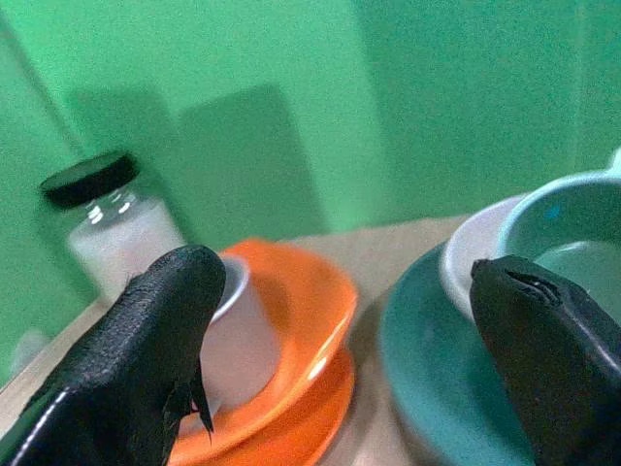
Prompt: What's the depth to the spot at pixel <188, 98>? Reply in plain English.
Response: Maybe 39.1 centimeters.

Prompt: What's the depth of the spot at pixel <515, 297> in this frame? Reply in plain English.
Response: Depth: 8.0 centimeters.

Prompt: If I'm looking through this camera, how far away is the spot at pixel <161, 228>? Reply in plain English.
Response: I'd estimate 42.7 centimeters.

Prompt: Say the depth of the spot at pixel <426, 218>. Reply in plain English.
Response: I'd estimate 40.7 centimeters.

